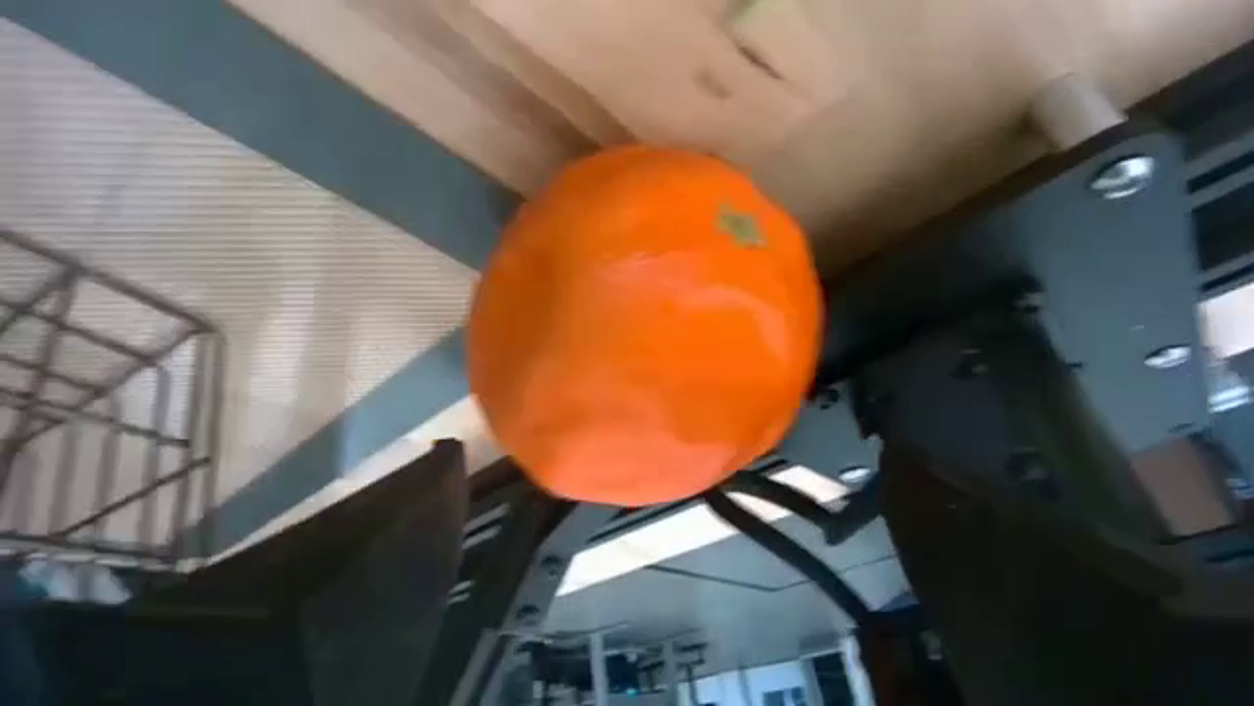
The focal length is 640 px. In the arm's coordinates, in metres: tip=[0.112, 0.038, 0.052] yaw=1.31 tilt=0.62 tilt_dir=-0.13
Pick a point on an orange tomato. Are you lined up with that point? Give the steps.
Orange tomato: at (647, 322)
Where the gripper would land if it went straight down: (685, 462)
Offset right in the picture ≈ -0.006 m
Offset up in the picture ≈ 0.022 m
Picture right, in the arm's axes = (cos(yaw), sin(yaw)) = (cos(1.31), sin(1.31)) = (0.258, 0.966)
Picture up, in the arm's axes = (-sin(yaw), cos(yaw)) = (-0.966, 0.258)
Move = offset right × picture right + offset up × picture up = -0.006 × (0.258, 0.966) + 0.022 × (-0.966, 0.258) = (-0.023, 0.000) m
Goal = tip + move = (0.112, 0.038) + (-0.023, 0.000) = (0.089, 0.038) m
Length of the move = √((-0.023)² + 0.000²) = 0.023 m
Lined up (within 0.02 m)? 0.023 ≥ 0.02, so no
